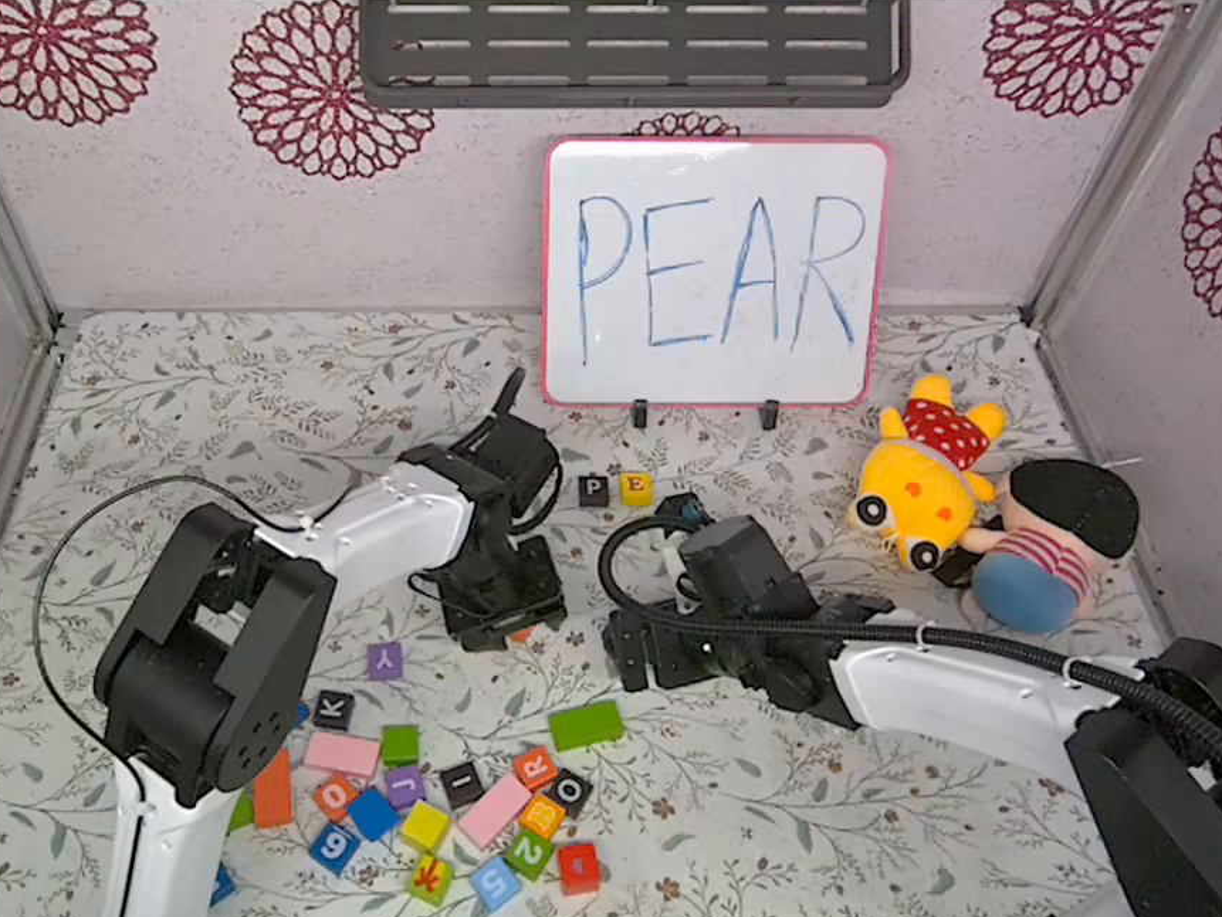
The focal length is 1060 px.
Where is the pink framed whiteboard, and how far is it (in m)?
(680, 271), 1.086 m
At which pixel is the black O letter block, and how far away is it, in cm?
(569, 788), 87.2 cm
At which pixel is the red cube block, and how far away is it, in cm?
(581, 869), 82.1 cm
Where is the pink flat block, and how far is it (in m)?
(351, 753), 0.894 m
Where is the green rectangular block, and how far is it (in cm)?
(591, 724), 92.2 cm
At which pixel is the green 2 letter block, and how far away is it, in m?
(528, 853), 0.839 m
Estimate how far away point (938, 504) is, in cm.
98.8
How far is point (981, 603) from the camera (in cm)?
98.7
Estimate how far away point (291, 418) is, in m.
1.144
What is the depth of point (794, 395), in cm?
113.0
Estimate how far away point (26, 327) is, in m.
1.252
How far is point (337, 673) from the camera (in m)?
0.953
